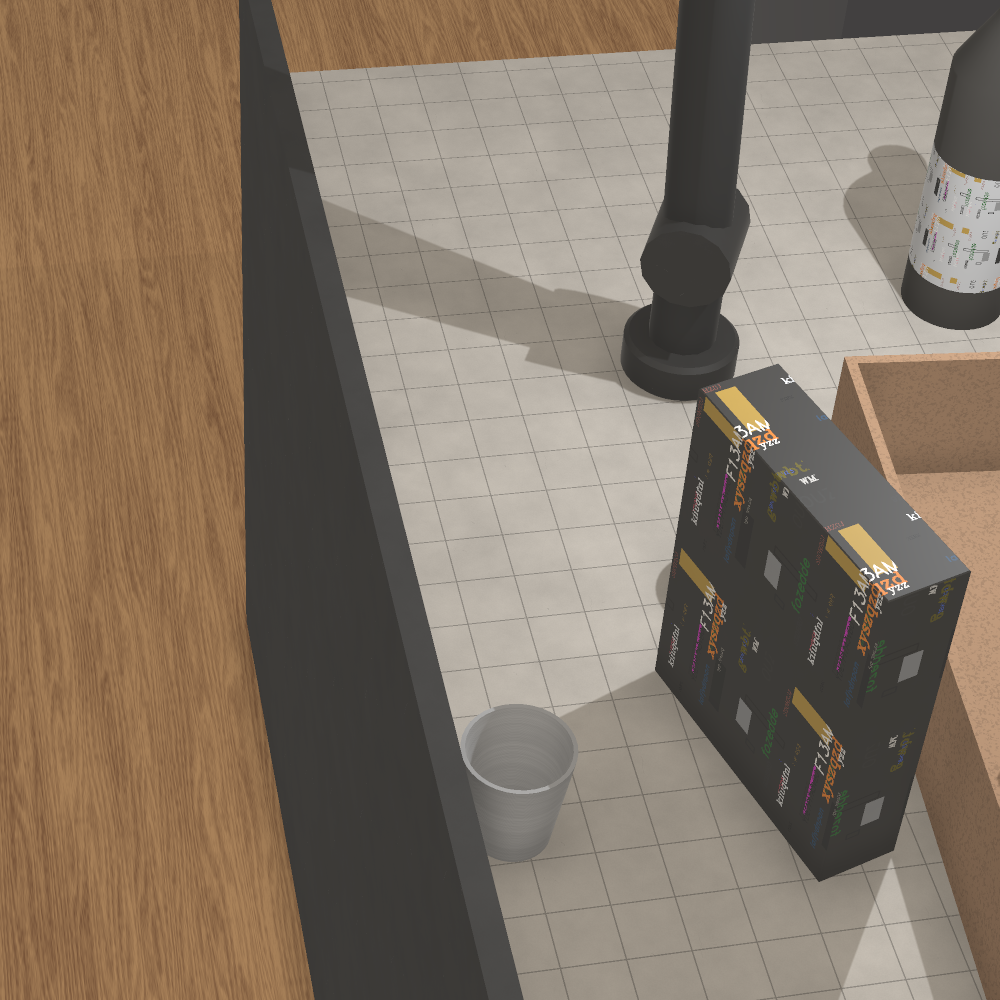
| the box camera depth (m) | 1.54 |
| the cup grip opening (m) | 0.07 |
